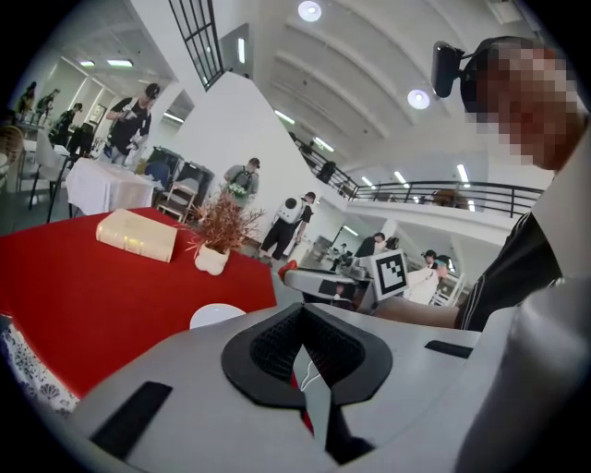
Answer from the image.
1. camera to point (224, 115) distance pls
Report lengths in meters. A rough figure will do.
Estimated at 2.4 m.
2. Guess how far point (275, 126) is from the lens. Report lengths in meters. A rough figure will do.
Approximately 2.8 m.
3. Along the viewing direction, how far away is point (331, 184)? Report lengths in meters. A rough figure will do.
Its depth is about 5.1 m.
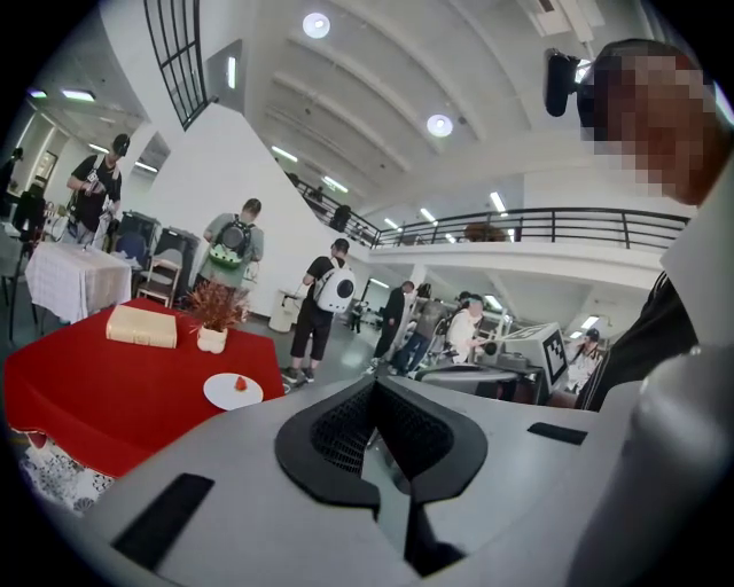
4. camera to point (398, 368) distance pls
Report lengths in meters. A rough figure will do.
Estimated at 3.1 m.
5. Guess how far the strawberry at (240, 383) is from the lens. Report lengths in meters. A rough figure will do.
Approximately 0.4 m.
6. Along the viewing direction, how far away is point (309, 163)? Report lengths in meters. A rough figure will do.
Its depth is about 5.1 m.
